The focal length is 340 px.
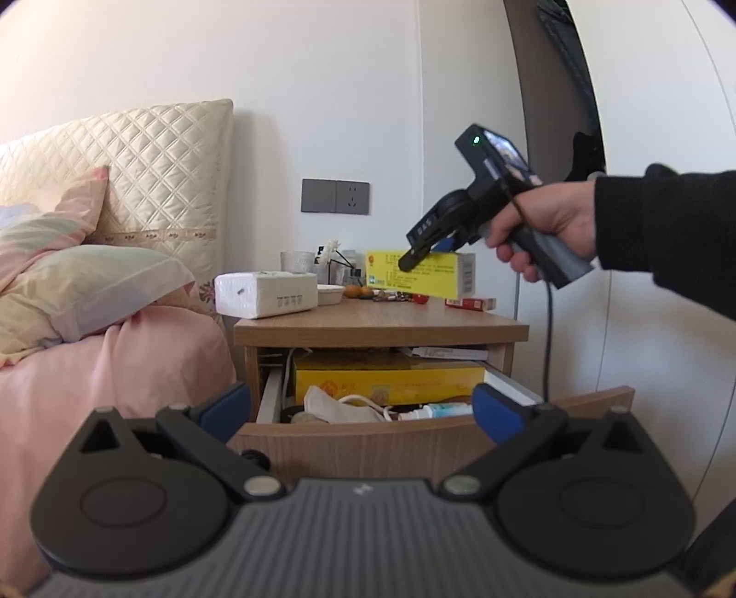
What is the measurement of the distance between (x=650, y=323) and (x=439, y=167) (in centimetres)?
65.5

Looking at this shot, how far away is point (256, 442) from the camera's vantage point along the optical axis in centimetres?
19.6

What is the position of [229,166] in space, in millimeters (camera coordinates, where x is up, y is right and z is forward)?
(350, -340, 754)

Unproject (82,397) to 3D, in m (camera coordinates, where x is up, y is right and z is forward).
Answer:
(-0.076, -0.236, 0.202)

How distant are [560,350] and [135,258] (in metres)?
0.943

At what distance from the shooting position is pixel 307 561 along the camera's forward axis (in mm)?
40

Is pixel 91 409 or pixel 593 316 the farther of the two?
pixel 593 316

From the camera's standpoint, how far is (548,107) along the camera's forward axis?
2.910ft

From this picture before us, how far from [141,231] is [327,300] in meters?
0.438

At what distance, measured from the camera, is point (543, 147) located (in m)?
0.904

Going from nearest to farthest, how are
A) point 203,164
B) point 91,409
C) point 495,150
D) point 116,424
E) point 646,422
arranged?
point 116,424 < point 91,409 < point 495,150 < point 646,422 < point 203,164

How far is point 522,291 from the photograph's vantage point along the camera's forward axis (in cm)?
94.9

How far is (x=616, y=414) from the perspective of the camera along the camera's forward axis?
7.8cm

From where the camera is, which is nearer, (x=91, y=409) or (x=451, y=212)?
(x=91, y=409)

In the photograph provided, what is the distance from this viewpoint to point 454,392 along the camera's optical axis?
0.463 meters

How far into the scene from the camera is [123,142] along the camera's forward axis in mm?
576

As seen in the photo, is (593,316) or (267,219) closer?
(593,316)

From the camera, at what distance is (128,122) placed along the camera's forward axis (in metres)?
0.576

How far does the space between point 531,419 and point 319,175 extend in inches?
32.64

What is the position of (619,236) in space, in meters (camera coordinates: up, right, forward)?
(0.054, 0.198, 0.206)

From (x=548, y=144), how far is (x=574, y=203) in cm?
90.4

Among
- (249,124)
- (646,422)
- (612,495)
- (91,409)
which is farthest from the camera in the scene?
(249,124)

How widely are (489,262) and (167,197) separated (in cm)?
85.9
